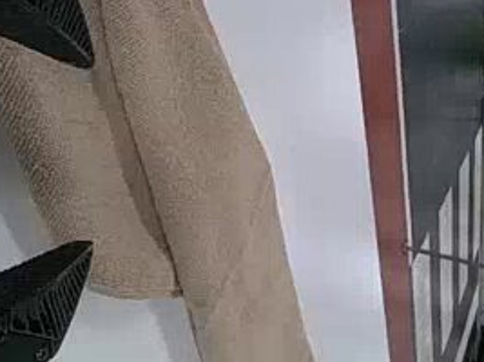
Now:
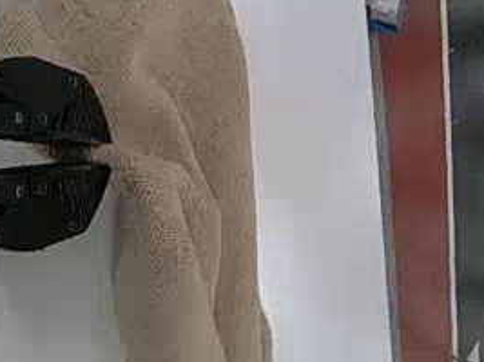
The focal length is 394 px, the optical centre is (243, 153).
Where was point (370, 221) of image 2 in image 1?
[349, 86]
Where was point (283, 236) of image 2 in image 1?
[276, 91]
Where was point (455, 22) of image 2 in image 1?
out of view
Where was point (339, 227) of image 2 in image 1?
[323, 88]
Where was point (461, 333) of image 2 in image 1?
[414, 228]
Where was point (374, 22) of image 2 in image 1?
out of view
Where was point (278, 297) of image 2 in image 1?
[276, 151]
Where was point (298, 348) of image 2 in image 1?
[297, 201]
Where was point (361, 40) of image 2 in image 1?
out of view
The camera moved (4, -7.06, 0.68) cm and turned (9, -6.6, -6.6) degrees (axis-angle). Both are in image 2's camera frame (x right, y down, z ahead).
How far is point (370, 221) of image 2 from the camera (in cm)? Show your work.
In image 1: (349, 86)
Lens distortion: small
With the camera's turn undone = (349, 86) rotated by (-9, 6.6, 6.6) degrees = (402, 163)
Disparity in y = 163 − 221 = -58 px
Pixels from centre = 163 − 153 = 10 px
Depth = (focal length × move down − pixels from centre × move ahead) ÷ disparity = (394 × (-7.06) − 10 × 0.68) ÷ (-58) = (-2781.64 − 6.8) ÷ (-58) = -2788.44 ÷ (-58) = 48.1 cm
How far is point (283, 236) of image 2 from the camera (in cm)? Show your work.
In image 1: (276, 91)
Lens distortion: small
With the camera's turn undone = (276, 91) rotated by (-9, 6.6, 6.6) degrees = (325, 160)
Disparity in y = 160 − 236 = -76 px
Pixels from centre = 160 − 153 = 7 px
Depth = (focal length × move down − pixels from centre × move ahead) ÷ disparity = (394 × (-7.06) − 7 × 0.68) ÷ (-76) = (-2781.64 − 4.76) ÷ (-76) = -2786.4 ÷ (-76) = 36.7 cm
